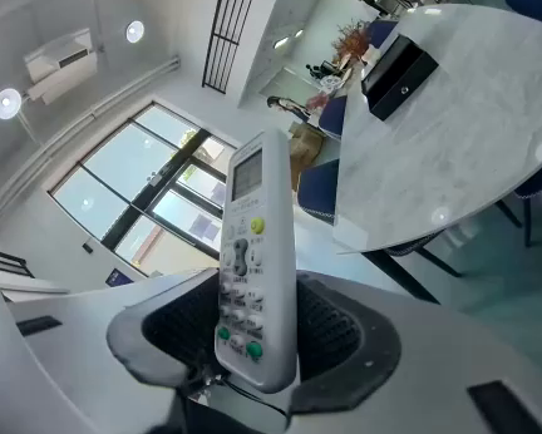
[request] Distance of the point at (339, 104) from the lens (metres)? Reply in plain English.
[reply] 1.0 m, roughly.
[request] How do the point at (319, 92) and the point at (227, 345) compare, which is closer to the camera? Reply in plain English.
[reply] It's the point at (227, 345).
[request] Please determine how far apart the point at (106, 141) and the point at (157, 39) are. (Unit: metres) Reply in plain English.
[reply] Approximately 3.1 m.
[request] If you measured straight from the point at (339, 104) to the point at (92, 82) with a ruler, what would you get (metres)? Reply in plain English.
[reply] I'd say 5.3 m.
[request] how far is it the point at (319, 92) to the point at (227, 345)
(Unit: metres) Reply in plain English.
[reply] roughly 7.1 m
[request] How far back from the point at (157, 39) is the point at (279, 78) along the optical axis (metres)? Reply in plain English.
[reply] Roughly 2.2 m farther from the camera.
